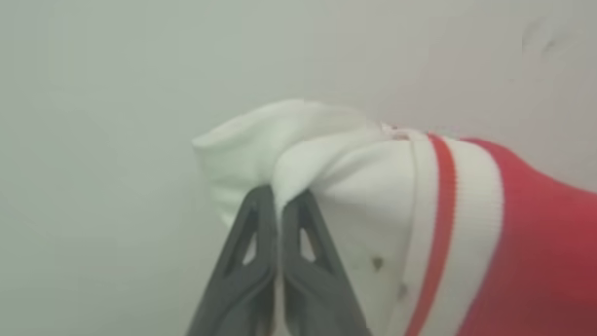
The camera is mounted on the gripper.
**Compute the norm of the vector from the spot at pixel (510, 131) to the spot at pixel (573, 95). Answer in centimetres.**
2.9 centimetres

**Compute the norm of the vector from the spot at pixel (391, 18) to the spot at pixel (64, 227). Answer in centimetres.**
15.7 centimetres

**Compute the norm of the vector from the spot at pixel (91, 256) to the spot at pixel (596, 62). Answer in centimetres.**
22.6 centimetres

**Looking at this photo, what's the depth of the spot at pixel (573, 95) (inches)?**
7.7 inches

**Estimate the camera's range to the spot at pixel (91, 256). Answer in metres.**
0.204 metres

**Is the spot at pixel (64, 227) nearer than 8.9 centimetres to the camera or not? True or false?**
false

